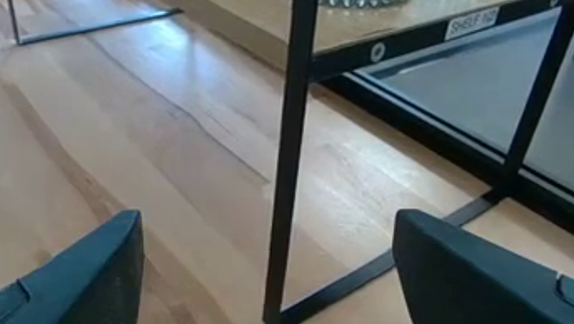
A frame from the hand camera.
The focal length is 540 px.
d(pixel (496,67), pixel (558,112)) (centimetres): 28.7
lens-to-pixel (496,67) distance (centimetres): 225.9
pixel (261,261)-pixel (9,87) closer to camera: pixel (261,261)
closest between pixel (558,112) and pixel (75,126): pixel (75,126)
estimated 3D distance, pixel (518,136) to pixel (9,87) (centimetres): 38.9
